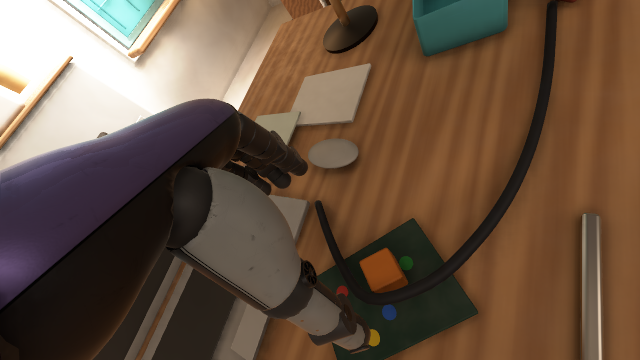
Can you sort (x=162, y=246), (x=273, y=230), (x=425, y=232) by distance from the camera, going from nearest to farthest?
(x=162, y=246) < (x=273, y=230) < (x=425, y=232)

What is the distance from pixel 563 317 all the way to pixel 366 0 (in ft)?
3.004

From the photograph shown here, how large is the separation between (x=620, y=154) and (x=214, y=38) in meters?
3.203

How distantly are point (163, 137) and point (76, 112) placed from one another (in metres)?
2.048

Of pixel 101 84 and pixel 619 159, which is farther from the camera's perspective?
pixel 101 84

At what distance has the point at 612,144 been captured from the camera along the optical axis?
36.2 centimetres

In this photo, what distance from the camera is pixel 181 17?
8.225ft

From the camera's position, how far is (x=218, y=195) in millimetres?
122

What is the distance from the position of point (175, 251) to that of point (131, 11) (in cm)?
287.3

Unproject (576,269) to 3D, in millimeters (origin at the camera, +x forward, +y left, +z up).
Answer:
(326, -315, -110)

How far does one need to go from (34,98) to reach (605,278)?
7.418 ft

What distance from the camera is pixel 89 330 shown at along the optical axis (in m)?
0.077

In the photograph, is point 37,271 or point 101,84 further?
point 101,84

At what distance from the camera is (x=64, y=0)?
73.75 inches

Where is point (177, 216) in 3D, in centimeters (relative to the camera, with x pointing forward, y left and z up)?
(11.2, 6.0, -1.5)

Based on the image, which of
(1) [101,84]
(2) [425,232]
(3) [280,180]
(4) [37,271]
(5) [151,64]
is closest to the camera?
(4) [37,271]

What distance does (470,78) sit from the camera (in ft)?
1.715

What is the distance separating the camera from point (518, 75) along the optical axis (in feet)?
1.557

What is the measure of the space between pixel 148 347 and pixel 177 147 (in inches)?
29.01

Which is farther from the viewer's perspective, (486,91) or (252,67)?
(252,67)

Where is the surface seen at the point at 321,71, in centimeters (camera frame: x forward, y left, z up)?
(79.9, -0.5, 32.6)

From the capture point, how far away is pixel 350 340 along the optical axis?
205mm

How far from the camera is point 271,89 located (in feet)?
2.973
